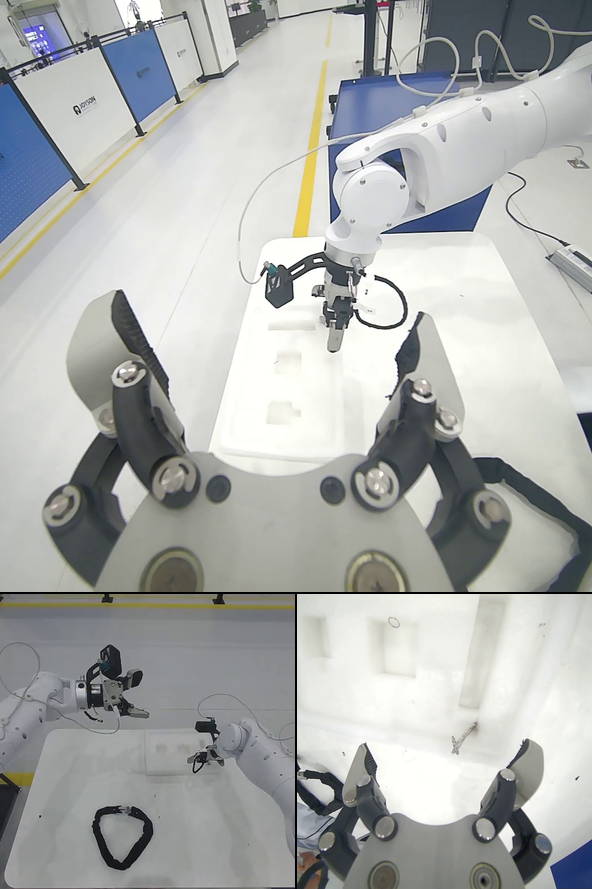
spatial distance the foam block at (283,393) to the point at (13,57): 5.85 metres
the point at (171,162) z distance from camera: 2.82 metres
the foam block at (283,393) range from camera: 0.46 metres
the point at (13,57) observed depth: 3.04 metres
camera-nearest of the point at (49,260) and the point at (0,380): the point at (0,380)
